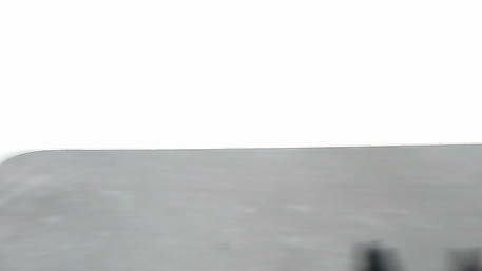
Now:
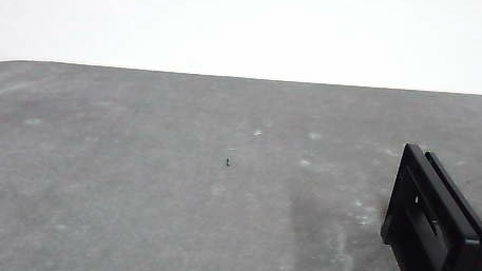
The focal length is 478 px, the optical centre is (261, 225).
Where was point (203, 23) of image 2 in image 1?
[197, 107]
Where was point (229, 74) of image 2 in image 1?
[224, 147]
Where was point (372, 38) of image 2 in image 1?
[351, 106]
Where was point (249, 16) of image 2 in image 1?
[238, 97]
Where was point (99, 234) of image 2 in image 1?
out of view
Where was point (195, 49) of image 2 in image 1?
[192, 128]
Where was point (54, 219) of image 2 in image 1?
out of view
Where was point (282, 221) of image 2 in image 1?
out of view
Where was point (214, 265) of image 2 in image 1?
out of view
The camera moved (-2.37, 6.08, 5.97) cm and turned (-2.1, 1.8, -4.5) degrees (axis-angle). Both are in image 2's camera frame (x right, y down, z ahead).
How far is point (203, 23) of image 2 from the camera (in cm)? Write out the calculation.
Same point in image 1: (197, 107)
Lens distortion: small
Without the rotation = (197, 107) rotated by (2.1, -1.8, 4.5) degrees = (191, 82)
Shift in y = 82 - 23 = 59 px
Pixels from centre = 82 - 225 = -143 px
Depth = (focal length * move down - pixels from centre * move ahead) / shift = (478 * 6.08 - (-143) * 5.97) / 59 = (2906.24 - (-853.71)) / 59 = 3759.95 / 59 = 63.7 cm
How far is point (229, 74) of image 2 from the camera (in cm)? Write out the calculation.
Same point in image 1: (224, 147)
Lens distortion: small
Without the rotation = (224, 147) rotated by (2.1, -1.8, 4.5) degrees = (216, 125)
Shift in y = 125 - 74 = 51 px
Pixels from centre = 125 - 225 = -100 px
Depth = (focal length * move down - pixels from centre * move ahead) / shift = (478 * 6.08 - (-100) * 5.97) / 51 = (2906.24 - (-597)) / 51 = 3503.24 / 51 = 68.7 cm
